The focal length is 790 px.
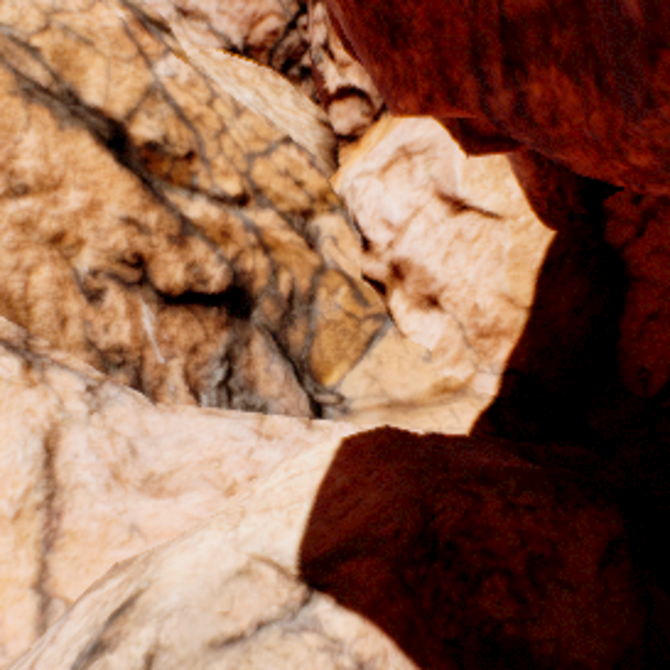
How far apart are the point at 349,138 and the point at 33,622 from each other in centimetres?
2145

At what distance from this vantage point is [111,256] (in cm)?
1903

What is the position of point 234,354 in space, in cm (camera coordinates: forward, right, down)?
(2072, -270, 52)

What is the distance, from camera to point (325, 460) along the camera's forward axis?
709cm

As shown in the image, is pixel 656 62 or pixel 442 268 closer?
pixel 656 62

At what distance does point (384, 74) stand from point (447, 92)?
49 centimetres

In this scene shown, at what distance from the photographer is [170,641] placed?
18.7 feet

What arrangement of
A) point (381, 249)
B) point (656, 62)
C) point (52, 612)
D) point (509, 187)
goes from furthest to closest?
point (381, 249), point (509, 187), point (52, 612), point (656, 62)

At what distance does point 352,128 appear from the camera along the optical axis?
2821 centimetres

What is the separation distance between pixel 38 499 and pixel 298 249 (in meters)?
12.8

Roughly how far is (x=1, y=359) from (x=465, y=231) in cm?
1311

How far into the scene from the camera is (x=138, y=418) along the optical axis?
44.7ft

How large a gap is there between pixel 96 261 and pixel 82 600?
512 inches

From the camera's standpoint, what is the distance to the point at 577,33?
3.04 metres

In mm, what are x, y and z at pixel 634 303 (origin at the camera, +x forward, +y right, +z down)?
(20384, 7602, -812)

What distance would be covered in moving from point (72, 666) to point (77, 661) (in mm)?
47

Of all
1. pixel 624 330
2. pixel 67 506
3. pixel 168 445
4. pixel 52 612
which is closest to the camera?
pixel 52 612

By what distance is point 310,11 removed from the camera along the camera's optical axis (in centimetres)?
2869

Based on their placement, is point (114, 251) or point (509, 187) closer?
point (114, 251)

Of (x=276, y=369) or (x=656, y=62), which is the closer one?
(x=656, y=62)

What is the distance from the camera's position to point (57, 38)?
20.4 metres

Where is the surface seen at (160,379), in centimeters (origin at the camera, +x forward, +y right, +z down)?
(1871, -422, 106)

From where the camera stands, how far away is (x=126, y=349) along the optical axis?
18358mm
